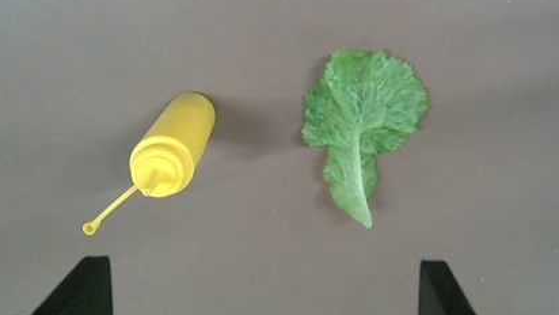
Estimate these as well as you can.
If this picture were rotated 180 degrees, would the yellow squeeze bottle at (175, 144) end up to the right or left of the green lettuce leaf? right
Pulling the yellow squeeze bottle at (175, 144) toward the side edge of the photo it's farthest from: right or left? right
